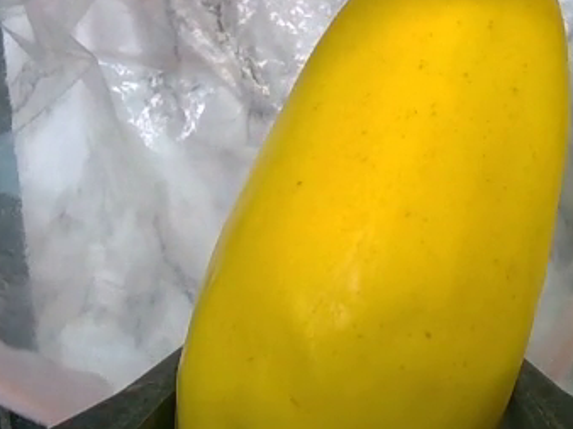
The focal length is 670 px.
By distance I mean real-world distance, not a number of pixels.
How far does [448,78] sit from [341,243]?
0.029 meters

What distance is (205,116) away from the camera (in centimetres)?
29.4

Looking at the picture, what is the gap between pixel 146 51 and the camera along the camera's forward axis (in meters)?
0.303

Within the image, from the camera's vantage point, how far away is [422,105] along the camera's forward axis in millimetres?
94

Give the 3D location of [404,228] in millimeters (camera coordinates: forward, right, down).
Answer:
(89, 16, 2)

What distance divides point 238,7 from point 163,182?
0.265ft

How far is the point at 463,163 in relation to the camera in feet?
0.303

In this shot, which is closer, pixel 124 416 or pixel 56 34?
pixel 124 416

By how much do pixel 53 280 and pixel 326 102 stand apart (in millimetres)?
234

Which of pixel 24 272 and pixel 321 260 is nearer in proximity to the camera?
pixel 321 260

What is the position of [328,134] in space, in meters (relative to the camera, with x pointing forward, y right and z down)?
(0.096, 0.006, -0.011)

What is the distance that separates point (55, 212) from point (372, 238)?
24.4 centimetres

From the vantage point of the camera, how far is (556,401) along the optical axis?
0.095m

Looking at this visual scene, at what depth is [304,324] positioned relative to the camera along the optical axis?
0.088 meters

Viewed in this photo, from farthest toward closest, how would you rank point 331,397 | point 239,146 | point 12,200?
point 12,200 > point 239,146 > point 331,397

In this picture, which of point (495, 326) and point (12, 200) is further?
point (12, 200)

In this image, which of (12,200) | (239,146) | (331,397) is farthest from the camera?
(12,200)

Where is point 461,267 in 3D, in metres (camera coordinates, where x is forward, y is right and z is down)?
(0.091, 0.024, 0.007)

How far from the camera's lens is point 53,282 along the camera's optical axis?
303mm

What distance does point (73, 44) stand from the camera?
1.023ft

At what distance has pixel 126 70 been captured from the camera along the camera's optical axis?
0.305 m

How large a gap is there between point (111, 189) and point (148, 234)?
0.086 feet

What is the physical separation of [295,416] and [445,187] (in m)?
0.037
